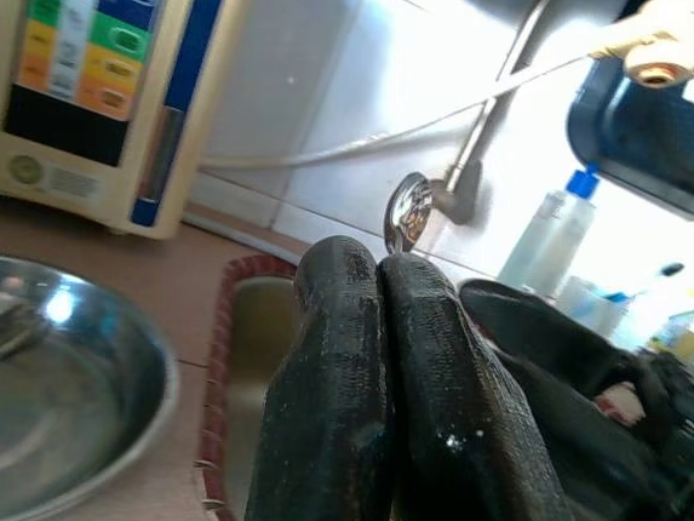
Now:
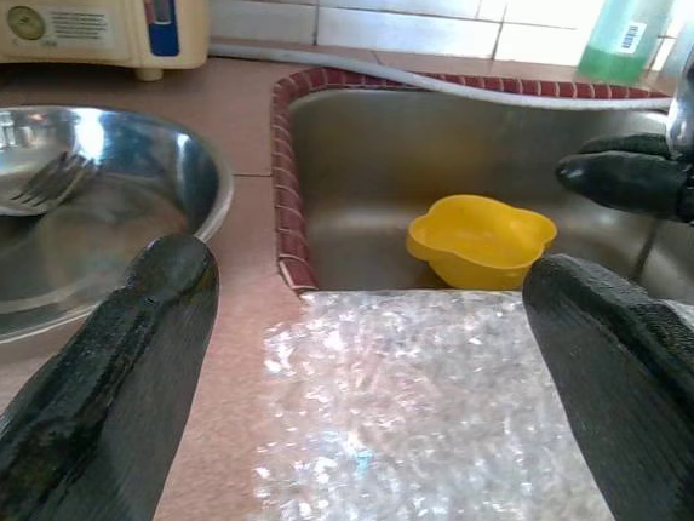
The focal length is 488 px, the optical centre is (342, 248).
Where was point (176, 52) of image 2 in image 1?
[151, 224]
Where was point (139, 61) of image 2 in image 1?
[116, 223]
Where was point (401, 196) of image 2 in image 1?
hidden
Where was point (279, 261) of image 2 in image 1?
[195, 467]
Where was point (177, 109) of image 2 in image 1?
[134, 272]
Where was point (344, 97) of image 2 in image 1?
[284, 287]
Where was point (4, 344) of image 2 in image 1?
out of view
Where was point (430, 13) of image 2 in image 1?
[372, 232]
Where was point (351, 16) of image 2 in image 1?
[307, 216]
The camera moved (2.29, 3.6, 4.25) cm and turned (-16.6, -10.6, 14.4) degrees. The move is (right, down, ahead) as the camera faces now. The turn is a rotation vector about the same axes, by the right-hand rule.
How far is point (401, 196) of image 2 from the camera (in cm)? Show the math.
In image 1: hidden, so can't triangulate
Depth: about 48.5 cm
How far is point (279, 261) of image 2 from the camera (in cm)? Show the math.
In image 1: (195, 467)
Lens distortion: small
Without the rotation = (195, 467) rotated by (16.6, 10.6, -14.4) degrees = (332, 325)
Disparity in y = 325 - 261 = 64 px
Pixels from centre = 325 - 248 = 77 px
Depth = (focal length * move down - pixels from centre * move ahead) / disparity = (488 * 3.6 - 77 * 4.25) / 64 = (1756.8 - 327.25) / 64 = 1429.55 / 64 = 22.3 cm
